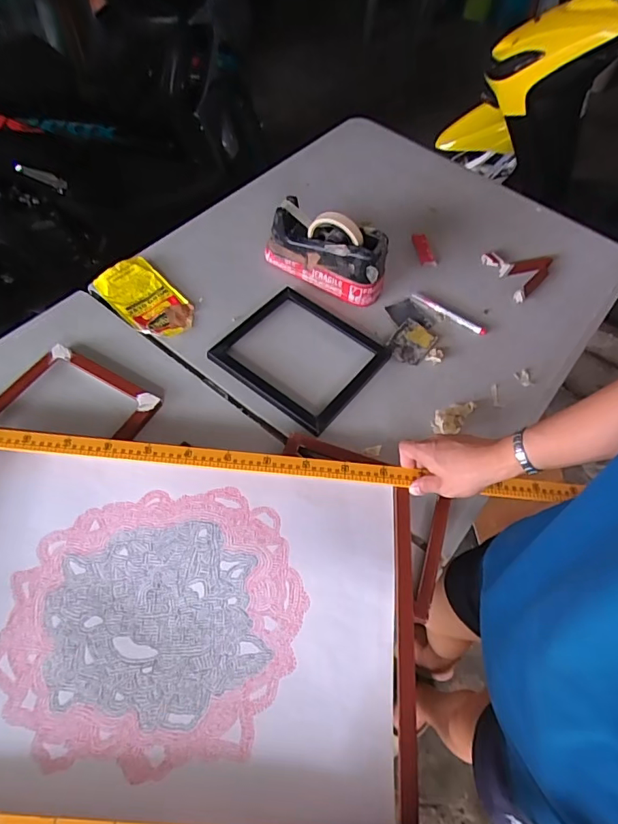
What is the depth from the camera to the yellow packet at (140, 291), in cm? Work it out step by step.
Edges: (109, 267), (184, 331)
Physical size across the view ≈ 15.8 cm
Apparent size = √((184 − 109)² + (331 − 267)²) = 99 px
Focal length ≈ 490 px
Distance = focal length × physical size / apparent size = 490 × 15.8 / 99 = 78.2 cm
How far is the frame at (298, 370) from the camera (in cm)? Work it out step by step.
Edges: (248, 316), (355, 396)
Physical size across the view ≈ 20.4 cm
Apparent size = √((355 − 248)² + (396 − 316)²) = 134 px
Distance = focal length × physical size / apparent size = 490 × 20.4 / 134 = 74.6 cm
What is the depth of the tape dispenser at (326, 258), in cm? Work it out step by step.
Edges: (271, 224), (384, 273)
Physical size across the view ≈ 20.4 cm
Apparent size = √((384 − 271)² + (273 − 224)²) = 123 px
Distance = focal length × physical size / apparent size = 490 × 20.4 / 123 = 81.3 cm
